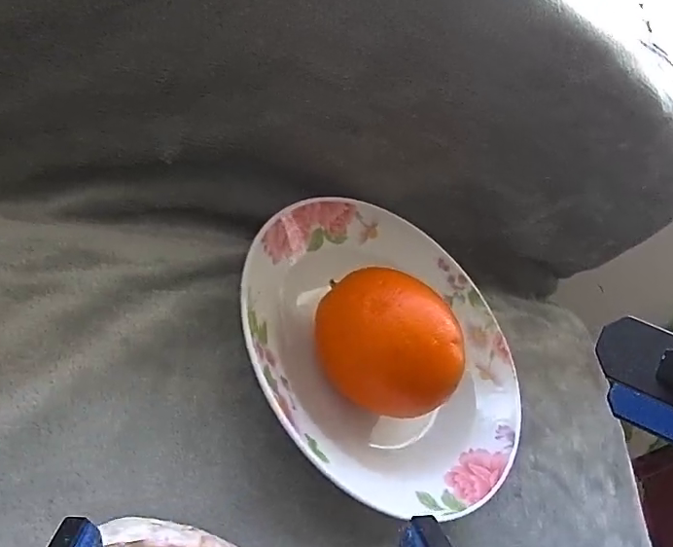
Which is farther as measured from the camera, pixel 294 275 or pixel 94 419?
pixel 294 275

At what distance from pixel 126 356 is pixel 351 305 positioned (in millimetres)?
105

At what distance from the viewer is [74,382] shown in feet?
0.725

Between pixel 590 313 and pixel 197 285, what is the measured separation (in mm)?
501

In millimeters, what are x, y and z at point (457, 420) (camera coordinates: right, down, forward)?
(68, 79, 319)

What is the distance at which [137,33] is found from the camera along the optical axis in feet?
0.734

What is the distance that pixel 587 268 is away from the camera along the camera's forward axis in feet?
1.549

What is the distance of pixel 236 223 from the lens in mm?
329

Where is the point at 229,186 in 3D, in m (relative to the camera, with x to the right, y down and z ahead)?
(-0.056, -0.047, 0.313)

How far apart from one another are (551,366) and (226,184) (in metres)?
0.274

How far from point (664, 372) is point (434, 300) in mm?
145

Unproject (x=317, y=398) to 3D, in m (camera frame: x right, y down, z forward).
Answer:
(-0.009, 0.059, 0.278)

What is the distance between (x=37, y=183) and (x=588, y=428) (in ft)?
1.329

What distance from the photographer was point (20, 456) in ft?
0.631

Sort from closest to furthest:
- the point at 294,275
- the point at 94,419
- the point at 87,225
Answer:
the point at 94,419 < the point at 87,225 < the point at 294,275

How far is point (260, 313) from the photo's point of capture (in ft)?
0.864

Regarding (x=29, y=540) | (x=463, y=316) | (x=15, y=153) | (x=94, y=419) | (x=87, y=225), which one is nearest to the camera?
(x=29, y=540)

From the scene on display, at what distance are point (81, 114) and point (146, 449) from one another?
0.499 ft

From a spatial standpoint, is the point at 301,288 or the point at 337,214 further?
the point at 337,214

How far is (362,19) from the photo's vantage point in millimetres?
248

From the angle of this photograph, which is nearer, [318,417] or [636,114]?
[318,417]

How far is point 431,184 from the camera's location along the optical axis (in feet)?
1.151

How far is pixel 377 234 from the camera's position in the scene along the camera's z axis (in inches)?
13.71
